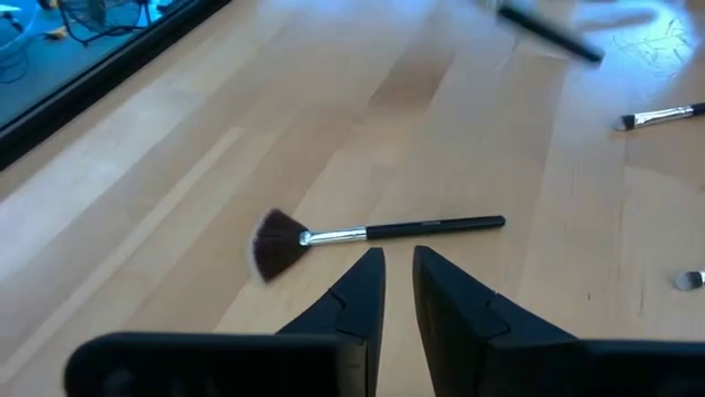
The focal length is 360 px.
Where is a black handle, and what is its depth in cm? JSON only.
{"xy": [486, 222], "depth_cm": 21.5}
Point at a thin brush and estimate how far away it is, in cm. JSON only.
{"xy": [689, 281], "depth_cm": 18.6}
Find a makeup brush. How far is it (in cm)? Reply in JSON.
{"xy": [282, 240], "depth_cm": 22.2}
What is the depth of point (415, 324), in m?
0.185
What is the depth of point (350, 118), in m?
0.289
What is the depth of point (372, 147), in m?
0.267
